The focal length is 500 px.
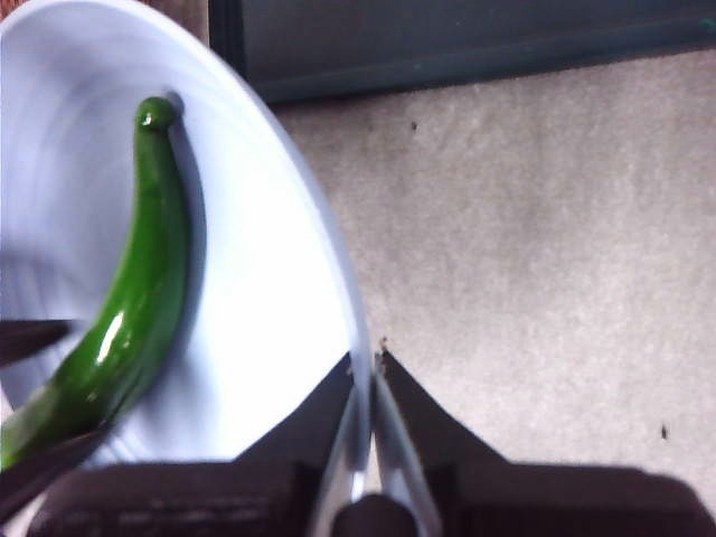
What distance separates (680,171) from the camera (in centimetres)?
18.8

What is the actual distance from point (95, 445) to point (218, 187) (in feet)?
0.362

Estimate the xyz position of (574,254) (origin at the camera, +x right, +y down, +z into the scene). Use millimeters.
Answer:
(86, -5, 209)

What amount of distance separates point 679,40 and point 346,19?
0.147 meters

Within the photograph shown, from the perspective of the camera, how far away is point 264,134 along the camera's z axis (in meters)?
0.113

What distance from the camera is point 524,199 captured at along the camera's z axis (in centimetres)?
21.7

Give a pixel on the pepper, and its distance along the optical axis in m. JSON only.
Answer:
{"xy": [147, 291], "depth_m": 0.168}

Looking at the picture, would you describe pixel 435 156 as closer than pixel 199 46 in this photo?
No

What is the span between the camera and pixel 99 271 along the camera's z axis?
0.644 ft

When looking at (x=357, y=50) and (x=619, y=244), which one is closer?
(x=619, y=244)

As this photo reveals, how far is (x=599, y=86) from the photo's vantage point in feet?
0.652

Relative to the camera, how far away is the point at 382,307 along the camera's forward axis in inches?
10.17

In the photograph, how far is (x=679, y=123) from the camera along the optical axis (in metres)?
0.187

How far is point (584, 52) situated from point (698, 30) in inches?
1.50

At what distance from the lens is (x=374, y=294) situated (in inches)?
10.24

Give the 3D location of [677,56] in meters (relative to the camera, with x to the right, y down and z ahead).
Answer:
(0.114, -0.077, 0.185)

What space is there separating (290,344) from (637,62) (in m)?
0.165

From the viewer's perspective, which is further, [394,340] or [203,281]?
[394,340]
